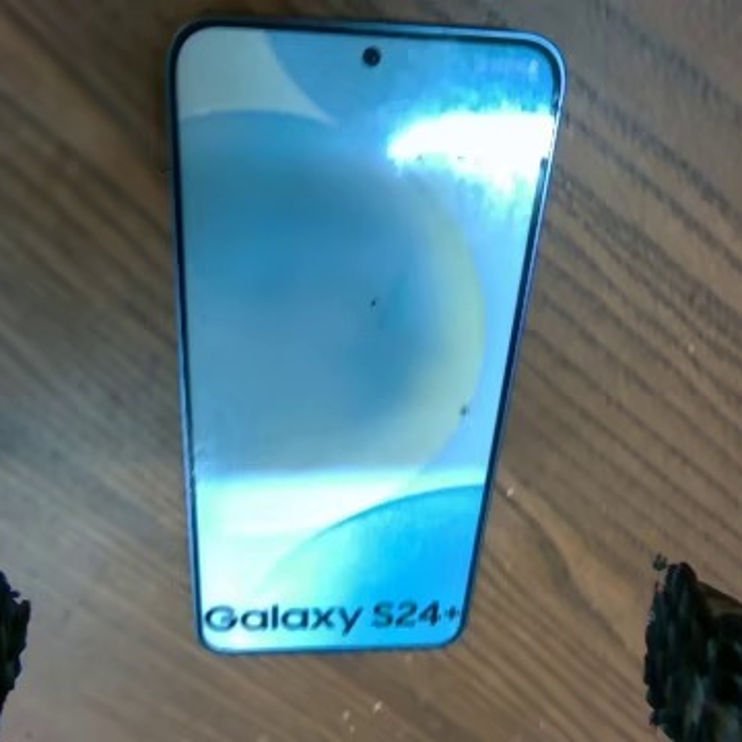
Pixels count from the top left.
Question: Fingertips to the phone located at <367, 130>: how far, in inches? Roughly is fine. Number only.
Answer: 3

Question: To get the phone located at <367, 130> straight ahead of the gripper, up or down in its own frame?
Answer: up

